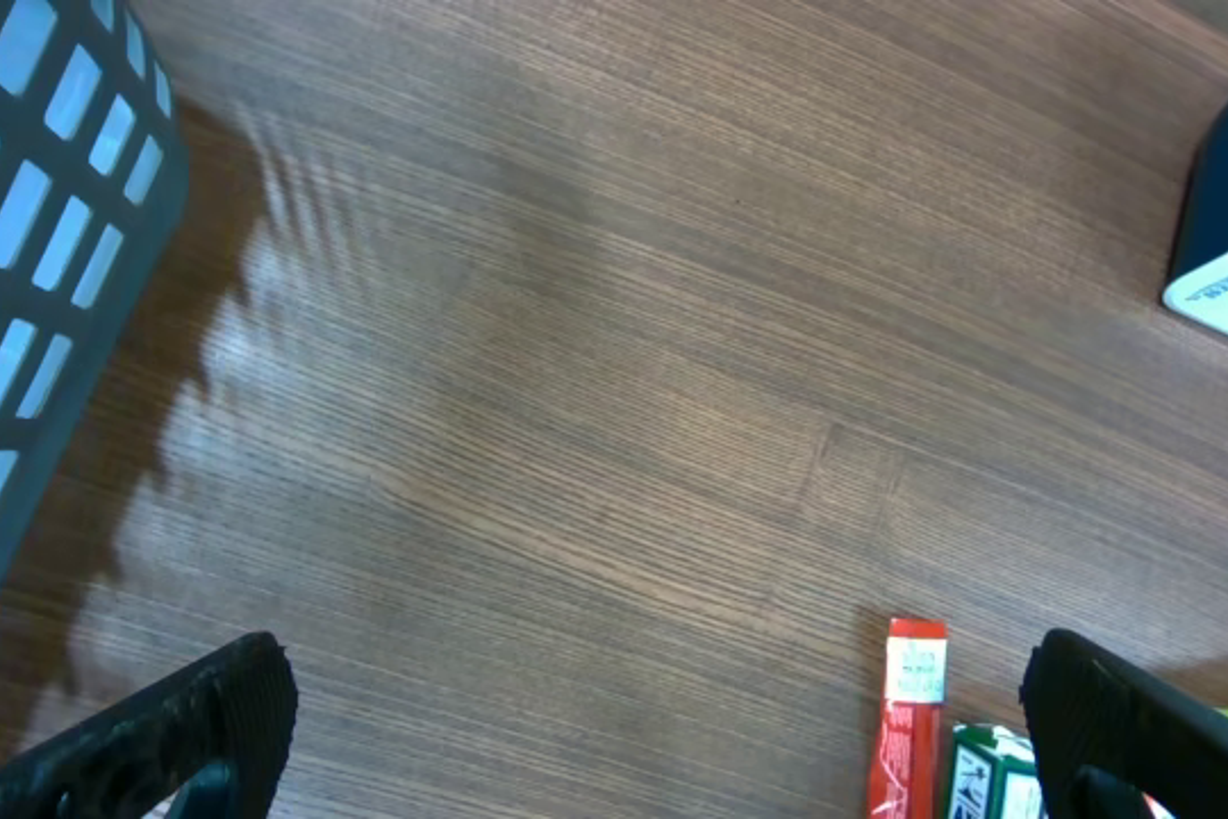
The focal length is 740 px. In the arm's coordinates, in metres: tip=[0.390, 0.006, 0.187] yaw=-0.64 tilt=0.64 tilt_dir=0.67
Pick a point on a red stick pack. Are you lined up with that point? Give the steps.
Red stick pack: pixel (906, 749)
Going straight down, the gripper lands at: (564, 574)
Offset right in the picture ≈ 0.143 m
Offset up in the picture ≈ -0.072 m
Picture right, in the arm's axes = (cos(yaw), sin(yaw)) = (cos(-0.64), sin(-0.64)) = (0.802, -0.597)
Picture up, in the arm's axes = (-sin(yaw), cos(yaw)) = (0.597, 0.802)
Move = offset right × picture right + offset up × picture up = 0.143 × (0.802, -0.597) + (-0.072) × (0.597, 0.802) = (0.072, -0.143) m
Goal = tip + move = (0.390, 0.006) + (0.072, -0.143) = (0.462, -0.137) m
Distance to move = √(0.072² + (-0.143)²) = 0.160 m
Lined up (within 0.02 m)? 0.160 ≥ 0.02, so no
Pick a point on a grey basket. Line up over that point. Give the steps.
Grey basket: pixel (57, 144)
Going straight down, the gripper lands at: (564, 574)
Offset right in the picture ≈ -0.139 m
Offset up in the picture ≈ 0.115 m
Picture right, in the arm's axes = (cos(yaw), sin(yaw)) = (cos(-0.64), sin(-0.64)) = (0.802, -0.597)
Picture up, in the arm's axes = (-sin(yaw), cos(yaw)) = (0.597, 0.802)
Move = offset right × picture right + offset up × picture up = -0.139 × (0.802, -0.597) + 0.115 × (0.597, 0.802) = (-0.043, 0.175) m
Goal = tip + move = (0.390, 0.006) + (-0.043, 0.175) = (0.347, 0.181) m
Distance to move = √((-0.043)² + 0.175²) = 0.180 m
Lined up before the move (within 0.02 m)? 0.180 ≥ 0.02, so no
